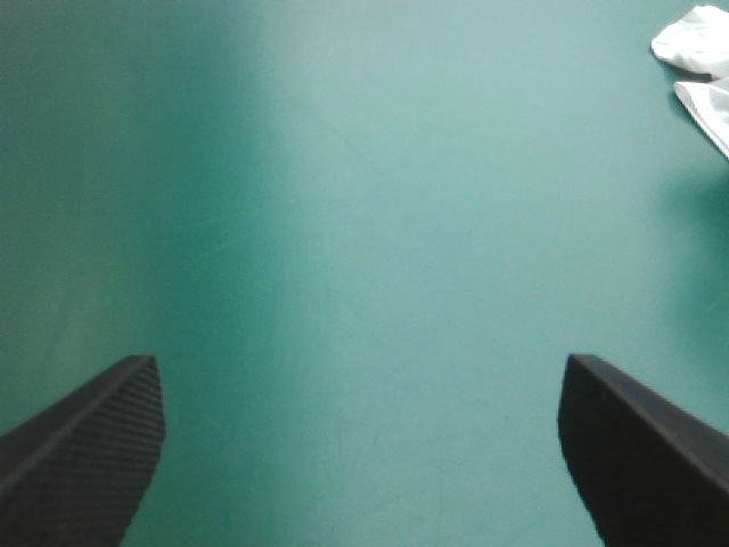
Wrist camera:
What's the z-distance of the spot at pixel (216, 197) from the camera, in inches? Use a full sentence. The camera sees the spot at pixel (216, 197) at a depth of 17.7 inches.
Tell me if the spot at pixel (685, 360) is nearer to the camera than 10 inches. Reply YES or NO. NO
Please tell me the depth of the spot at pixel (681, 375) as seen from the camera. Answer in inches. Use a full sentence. The picture puts the spot at pixel (681, 375) at a depth of 15.1 inches.
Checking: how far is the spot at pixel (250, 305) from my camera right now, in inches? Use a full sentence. The distance between the lens and the spot at pixel (250, 305) is 15.4 inches.
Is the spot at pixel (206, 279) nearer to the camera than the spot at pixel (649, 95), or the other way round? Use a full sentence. When the spot at pixel (649, 95) and the spot at pixel (206, 279) are compared by distance to the camera, the closer is the spot at pixel (206, 279).
